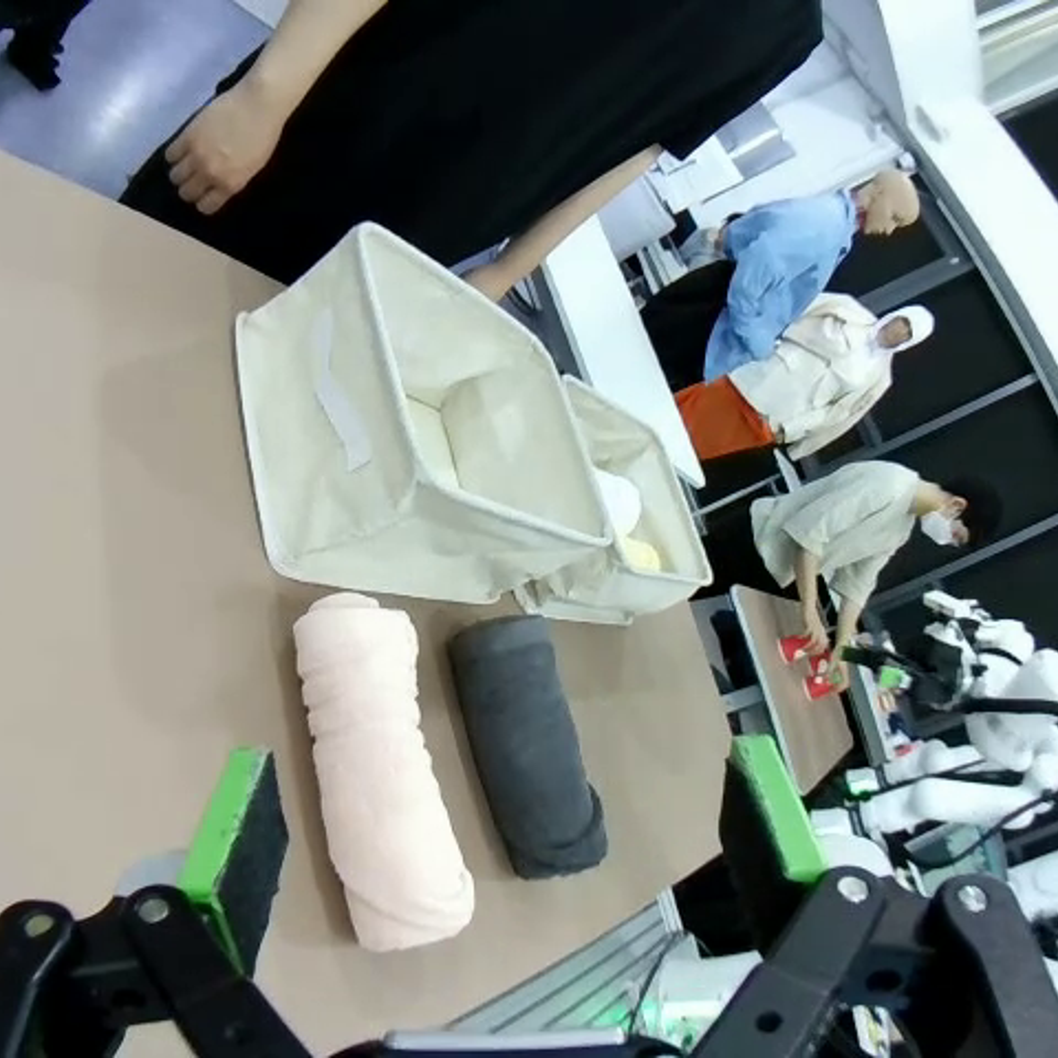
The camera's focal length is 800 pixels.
<question>How wide do my fingers need to spread to hold the grey towel at (530, 737)?</question>
<answer>roughly 0.082 m</answer>
<question>How long is the grey towel at (530, 737)?</question>
<answer>roughly 0.201 m</answer>
<question>In three-dimensional space, how far apart are the pink towel at (375, 774) and the grey towel at (530, 737)?</question>
<answer>roughly 0.177 m</answer>
<question>please estimate depth for the person at (516, 111)</question>
<answer>roughly 0.624 m</answer>
<question>Please tell me the depth of the pink towel at (375, 774) as seen from the camera.</question>
<answer>roughly 0.435 m</answer>
